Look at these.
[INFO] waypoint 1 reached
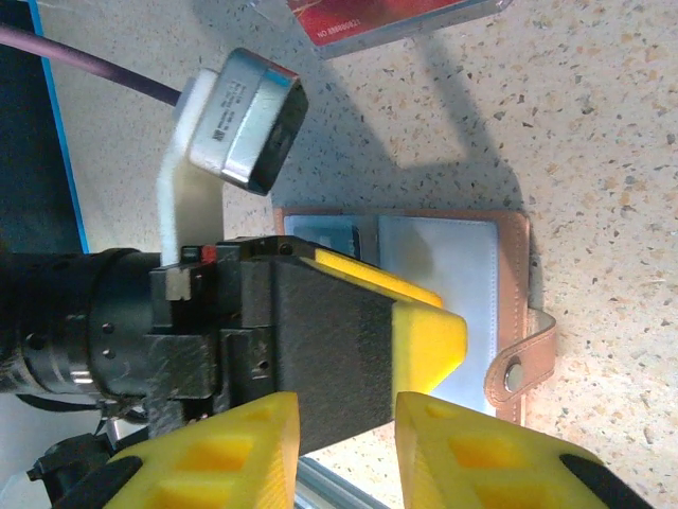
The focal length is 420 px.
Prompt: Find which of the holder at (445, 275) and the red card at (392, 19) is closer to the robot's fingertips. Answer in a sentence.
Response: The holder is closer.

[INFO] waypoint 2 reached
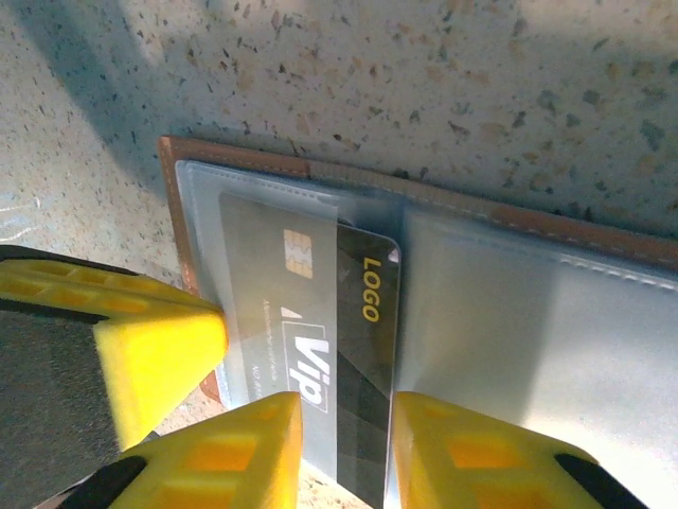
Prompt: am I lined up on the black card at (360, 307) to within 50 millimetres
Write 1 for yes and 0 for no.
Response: 1

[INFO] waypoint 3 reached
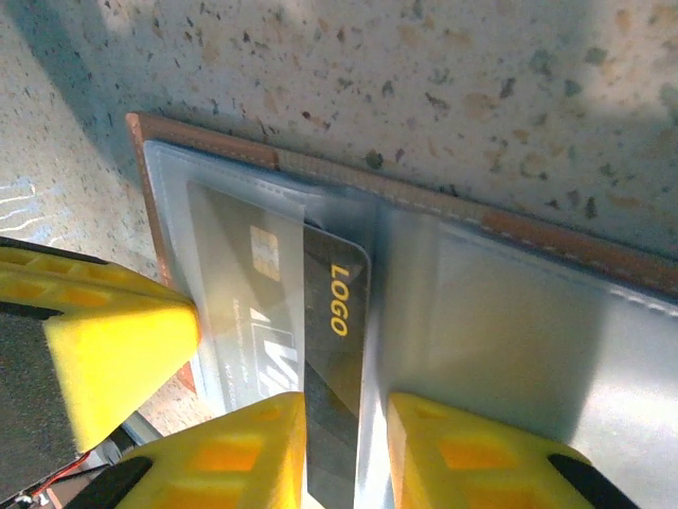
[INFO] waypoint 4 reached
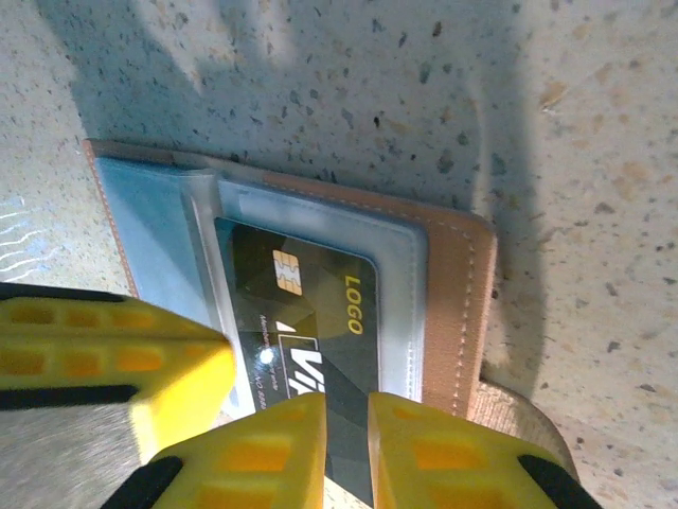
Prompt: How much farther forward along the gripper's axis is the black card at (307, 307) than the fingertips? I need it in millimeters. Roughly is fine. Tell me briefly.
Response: 20 millimetres or so.

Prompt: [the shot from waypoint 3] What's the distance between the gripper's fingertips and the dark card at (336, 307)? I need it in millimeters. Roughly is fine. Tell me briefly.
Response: Roughly 27 millimetres.

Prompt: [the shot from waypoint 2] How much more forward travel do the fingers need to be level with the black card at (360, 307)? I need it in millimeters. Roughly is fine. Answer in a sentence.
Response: It's 10 millimetres.

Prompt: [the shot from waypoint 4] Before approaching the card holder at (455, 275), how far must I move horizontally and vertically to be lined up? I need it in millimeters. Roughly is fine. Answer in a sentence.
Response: Jog 20 millimetres to the right and 35 millimetres up.

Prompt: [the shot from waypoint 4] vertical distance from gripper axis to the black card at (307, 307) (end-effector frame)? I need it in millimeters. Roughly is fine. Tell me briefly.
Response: Roughly 15 millimetres up.

